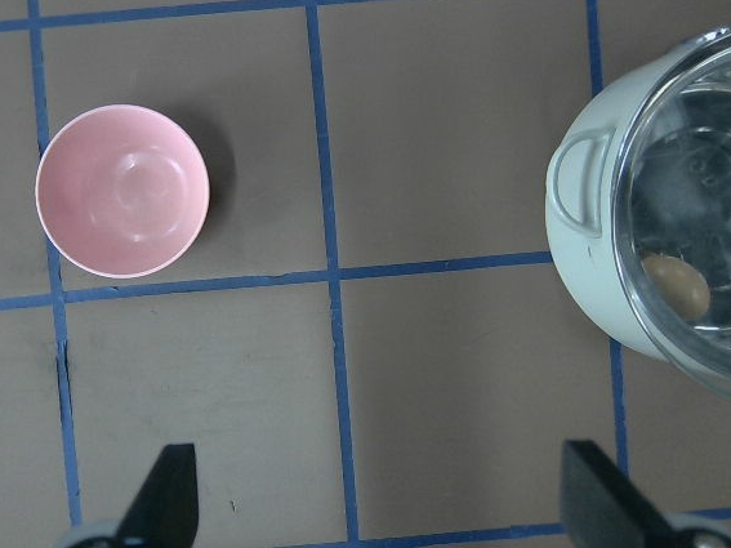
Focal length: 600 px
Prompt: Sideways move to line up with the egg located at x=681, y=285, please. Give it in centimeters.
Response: 25.0cm right.

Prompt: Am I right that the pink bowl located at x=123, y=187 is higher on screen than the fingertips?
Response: Yep.

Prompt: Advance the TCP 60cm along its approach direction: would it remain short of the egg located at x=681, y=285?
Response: Nope.

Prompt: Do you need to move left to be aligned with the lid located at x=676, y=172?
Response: Nope.

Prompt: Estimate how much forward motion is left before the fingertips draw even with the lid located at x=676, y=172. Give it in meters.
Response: 0.333m.

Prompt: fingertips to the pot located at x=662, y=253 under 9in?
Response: Nope.

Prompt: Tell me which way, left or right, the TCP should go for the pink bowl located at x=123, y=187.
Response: Left.

